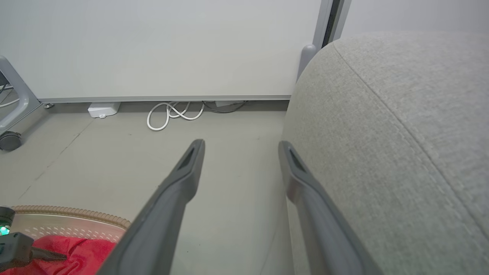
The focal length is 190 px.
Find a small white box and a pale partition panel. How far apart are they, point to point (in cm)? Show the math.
Small white box: pixel (102, 110), depth ≈ 67.7 cm
Pale partition panel: pixel (153, 50), depth ≈ 53.2 cm
Gap across the image ≈ 30.0 cm
Depth gap = 67.7 - 53.2 = 14.5 cm
Total distance = √(gap across the image² + depth gap²) = √(30.0² + 14.5²) = 33.3 cm
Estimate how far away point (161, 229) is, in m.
0.062
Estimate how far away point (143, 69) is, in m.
0.572
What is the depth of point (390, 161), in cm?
11.6
